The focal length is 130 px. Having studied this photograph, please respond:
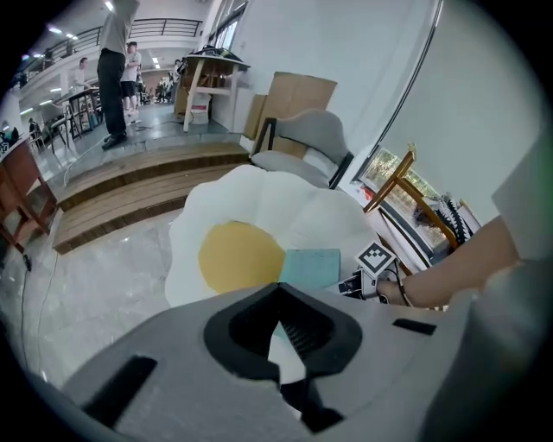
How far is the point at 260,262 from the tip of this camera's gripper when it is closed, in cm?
39.7

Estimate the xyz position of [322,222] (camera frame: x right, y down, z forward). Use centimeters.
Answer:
(18.1, 0.5, 50.5)

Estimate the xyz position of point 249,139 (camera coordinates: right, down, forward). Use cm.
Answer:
(-30.0, -87.6, 125.0)

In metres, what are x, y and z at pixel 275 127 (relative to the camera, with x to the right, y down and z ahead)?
(-0.013, -0.561, 0.682)

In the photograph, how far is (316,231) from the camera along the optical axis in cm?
51.5

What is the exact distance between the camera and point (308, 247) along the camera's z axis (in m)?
0.53

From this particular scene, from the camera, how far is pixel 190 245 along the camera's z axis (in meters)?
0.45

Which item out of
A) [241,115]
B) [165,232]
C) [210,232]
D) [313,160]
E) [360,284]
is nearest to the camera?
[360,284]

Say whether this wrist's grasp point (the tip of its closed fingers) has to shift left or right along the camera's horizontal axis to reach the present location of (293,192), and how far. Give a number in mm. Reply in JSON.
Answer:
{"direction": "right", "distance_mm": 61}

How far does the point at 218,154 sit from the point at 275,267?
3.568 feet

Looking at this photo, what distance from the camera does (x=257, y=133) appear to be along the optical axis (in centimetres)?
117.7

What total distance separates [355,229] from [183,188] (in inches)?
40.82

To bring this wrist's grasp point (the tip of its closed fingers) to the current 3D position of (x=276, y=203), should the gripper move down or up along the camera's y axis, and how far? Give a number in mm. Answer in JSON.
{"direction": "up", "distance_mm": 132}

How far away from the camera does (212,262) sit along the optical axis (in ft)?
1.41

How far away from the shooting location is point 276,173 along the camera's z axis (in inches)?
22.14

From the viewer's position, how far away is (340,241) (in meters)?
0.46

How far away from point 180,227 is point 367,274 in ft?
2.14

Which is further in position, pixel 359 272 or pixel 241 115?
pixel 241 115

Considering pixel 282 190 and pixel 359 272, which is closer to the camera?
pixel 359 272

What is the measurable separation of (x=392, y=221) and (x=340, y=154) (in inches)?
19.69

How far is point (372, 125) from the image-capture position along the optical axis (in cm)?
53.4

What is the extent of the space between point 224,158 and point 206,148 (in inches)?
8.34

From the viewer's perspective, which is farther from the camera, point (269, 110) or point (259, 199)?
point (269, 110)

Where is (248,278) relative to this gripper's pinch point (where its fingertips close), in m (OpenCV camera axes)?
(-0.108, 0.146, 0.315)

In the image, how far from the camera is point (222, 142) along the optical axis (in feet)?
4.08

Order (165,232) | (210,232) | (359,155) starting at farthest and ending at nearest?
1. (359,155)
2. (165,232)
3. (210,232)

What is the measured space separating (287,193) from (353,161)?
0.55 meters
